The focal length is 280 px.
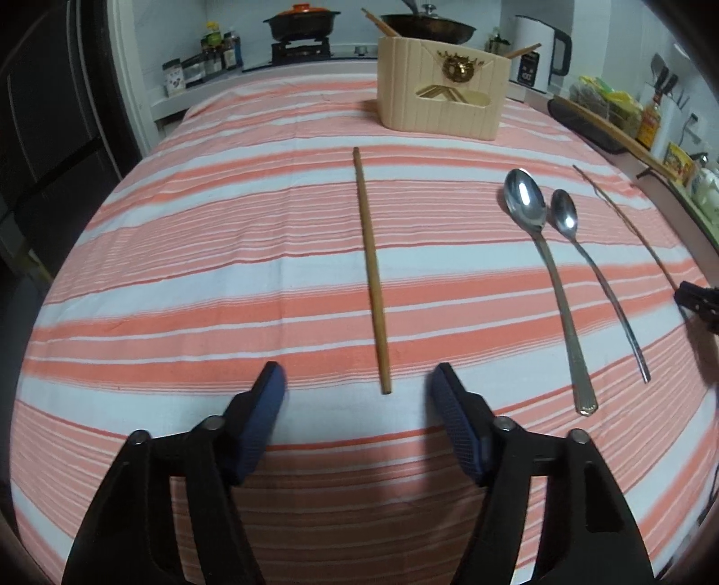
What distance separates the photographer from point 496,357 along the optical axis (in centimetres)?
12.4

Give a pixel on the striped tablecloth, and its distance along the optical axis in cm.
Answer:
[224,251], 16.8 cm

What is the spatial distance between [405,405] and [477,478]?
52mm

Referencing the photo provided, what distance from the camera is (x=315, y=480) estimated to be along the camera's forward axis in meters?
0.09

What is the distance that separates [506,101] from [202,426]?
794 millimetres

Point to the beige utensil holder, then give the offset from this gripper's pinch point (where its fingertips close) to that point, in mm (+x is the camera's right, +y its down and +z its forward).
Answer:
[443,101], offset (103, -267, 127)

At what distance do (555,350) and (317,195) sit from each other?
194 mm

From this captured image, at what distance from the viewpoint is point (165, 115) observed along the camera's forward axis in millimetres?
477

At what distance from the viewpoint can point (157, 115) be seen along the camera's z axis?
46.9 centimetres

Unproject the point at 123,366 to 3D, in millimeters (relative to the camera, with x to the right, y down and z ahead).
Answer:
(-137, 40, 117)

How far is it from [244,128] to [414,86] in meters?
0.24

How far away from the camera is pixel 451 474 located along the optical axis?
0.09m

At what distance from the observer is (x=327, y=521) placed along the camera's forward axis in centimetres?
8.1

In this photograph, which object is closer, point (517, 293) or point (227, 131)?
point (517, 293)

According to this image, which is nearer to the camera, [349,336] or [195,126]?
[349,336]

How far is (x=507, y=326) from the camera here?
0.438 ft

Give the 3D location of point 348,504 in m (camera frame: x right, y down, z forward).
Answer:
(-0.003, 0.080, 0.086)

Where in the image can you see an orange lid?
[301, 9]

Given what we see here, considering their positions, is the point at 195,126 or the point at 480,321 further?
the point at 195,126

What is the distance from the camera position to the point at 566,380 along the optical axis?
112mm
